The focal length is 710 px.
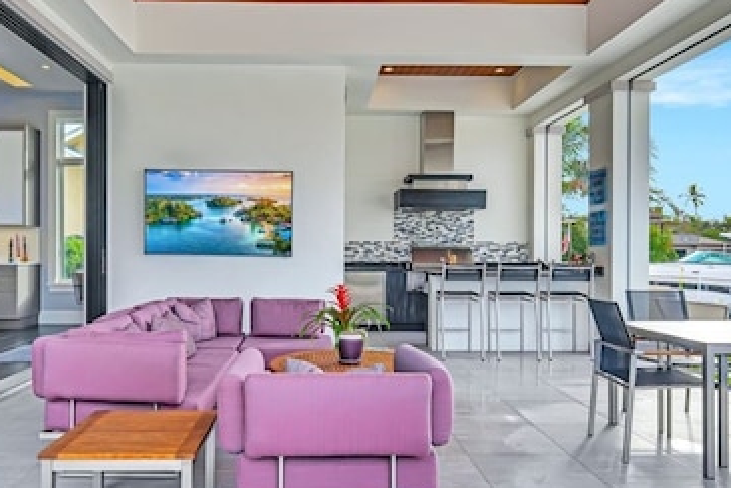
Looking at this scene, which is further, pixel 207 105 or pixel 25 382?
pixel 207 105

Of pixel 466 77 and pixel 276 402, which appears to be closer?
pixel 276 402

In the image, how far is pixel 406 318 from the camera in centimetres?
983

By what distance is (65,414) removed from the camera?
3.58 meters

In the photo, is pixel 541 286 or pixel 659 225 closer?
pixel 541 286

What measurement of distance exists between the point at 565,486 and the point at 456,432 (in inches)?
42.2

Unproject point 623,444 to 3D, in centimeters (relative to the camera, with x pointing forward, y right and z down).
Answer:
(398, 141, 110)

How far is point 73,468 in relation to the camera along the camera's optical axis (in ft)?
8.07

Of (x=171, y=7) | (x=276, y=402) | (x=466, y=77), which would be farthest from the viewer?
(x=466, y=77)

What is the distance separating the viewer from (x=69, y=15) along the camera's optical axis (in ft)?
19.2

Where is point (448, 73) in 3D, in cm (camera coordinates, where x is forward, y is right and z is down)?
(976, 111, -231)

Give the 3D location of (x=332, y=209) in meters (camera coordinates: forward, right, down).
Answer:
(7.54, -0.36, -0.36)

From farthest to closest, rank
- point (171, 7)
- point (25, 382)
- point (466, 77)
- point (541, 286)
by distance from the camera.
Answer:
point (466, 77) → point (541, 286) → point (171, 7) → point (25, 382)

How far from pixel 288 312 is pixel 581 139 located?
1032 centimetres

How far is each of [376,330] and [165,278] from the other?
10.9 feet

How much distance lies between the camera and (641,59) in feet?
22.5

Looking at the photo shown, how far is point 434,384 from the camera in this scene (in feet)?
9.11

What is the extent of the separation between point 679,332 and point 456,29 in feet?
13.1

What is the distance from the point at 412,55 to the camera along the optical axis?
7.04 m

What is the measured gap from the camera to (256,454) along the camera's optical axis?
99.9 inches

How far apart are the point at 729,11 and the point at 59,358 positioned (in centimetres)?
524

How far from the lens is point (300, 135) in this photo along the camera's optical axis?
7501mm

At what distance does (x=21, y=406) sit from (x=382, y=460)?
338 centimetres
